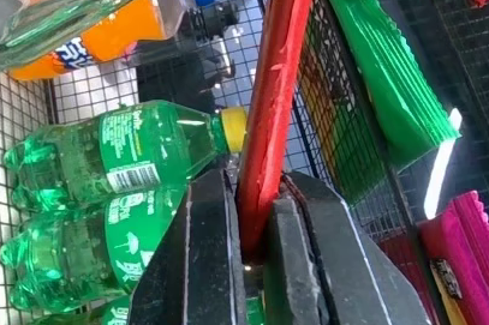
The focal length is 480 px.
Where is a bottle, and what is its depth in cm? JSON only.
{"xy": [73, 257], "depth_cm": 29.1}
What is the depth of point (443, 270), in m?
0.18
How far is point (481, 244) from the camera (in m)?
0.16
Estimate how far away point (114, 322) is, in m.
0.26
